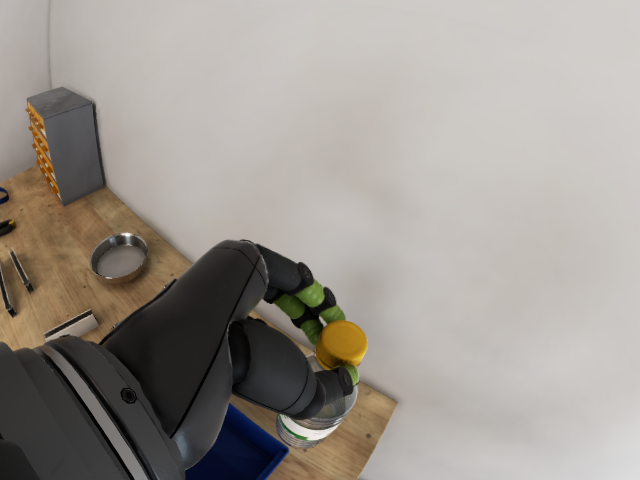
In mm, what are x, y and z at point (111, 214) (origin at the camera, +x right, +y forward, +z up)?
(-609, 729, 75)

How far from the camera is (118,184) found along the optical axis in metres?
0.756

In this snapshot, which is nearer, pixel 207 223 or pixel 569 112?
pixel 569 112

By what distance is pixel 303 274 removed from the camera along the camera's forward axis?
0.570 ft

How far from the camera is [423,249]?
346mm

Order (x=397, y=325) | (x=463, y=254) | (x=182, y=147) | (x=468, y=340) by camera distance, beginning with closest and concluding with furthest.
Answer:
(x=463, y=254) → (x=468, y=340) → (x=397, y=325) → (x=182, y=147)

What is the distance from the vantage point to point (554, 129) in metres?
0.206

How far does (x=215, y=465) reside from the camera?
0.357 m

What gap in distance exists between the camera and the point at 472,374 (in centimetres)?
39.1

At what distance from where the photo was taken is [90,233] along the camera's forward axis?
0.654m

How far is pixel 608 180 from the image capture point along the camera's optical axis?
0.191 metres

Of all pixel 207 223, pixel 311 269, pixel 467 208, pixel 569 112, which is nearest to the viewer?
pixel 569 112

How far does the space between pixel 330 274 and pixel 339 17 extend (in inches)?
13.64

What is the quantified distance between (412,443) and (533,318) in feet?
1.565

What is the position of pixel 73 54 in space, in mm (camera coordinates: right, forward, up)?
(-825, 623, 621)

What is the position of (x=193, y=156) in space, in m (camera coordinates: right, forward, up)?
(-0.228, 0.495, 0.151)

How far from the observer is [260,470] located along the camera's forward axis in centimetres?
36.9

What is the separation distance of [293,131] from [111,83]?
58.1 centimetres

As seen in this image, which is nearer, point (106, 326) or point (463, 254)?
point (463, 254)

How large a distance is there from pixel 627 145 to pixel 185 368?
1.181 ft

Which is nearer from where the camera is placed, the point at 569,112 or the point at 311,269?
the point at 569,112

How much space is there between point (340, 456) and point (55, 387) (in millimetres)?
513

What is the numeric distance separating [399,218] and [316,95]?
0.175 meters
